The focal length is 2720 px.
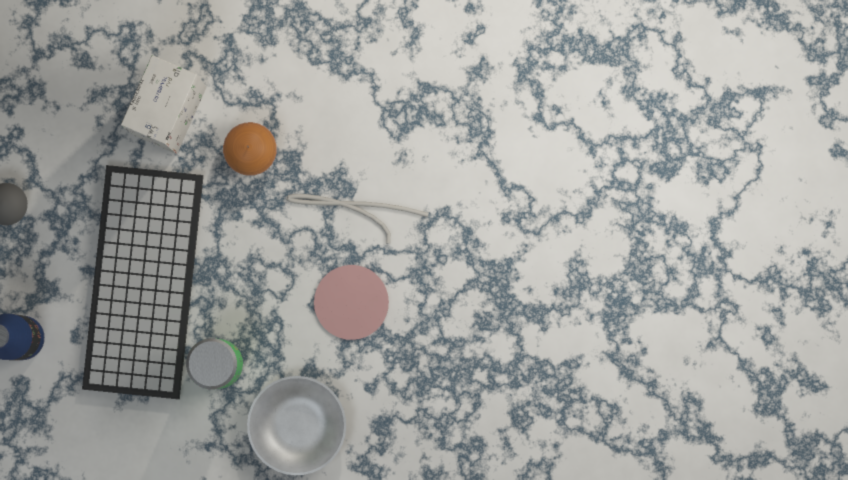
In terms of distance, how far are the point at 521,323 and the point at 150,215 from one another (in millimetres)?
515

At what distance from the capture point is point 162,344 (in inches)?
142.15

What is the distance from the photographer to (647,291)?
3631mm

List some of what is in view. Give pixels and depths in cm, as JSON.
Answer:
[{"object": "box", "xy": [164, 104], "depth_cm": 348.1}]

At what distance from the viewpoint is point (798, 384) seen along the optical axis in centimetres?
362.5

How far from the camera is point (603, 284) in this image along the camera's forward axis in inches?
142.96

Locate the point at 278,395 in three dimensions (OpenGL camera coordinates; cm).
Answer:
(-19.4, -20.7, -361.3)

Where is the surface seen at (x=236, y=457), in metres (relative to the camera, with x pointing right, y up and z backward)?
(-0.250, -0.290, -3.621)

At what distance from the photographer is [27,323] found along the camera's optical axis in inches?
138.16

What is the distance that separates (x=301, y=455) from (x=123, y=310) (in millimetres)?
305

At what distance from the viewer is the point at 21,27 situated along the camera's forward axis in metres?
3.647

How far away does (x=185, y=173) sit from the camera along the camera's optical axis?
142.75 inches

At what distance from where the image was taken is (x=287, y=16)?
11.969 ft

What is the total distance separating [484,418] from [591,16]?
558 millimetres

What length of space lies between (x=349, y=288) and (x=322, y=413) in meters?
0.170
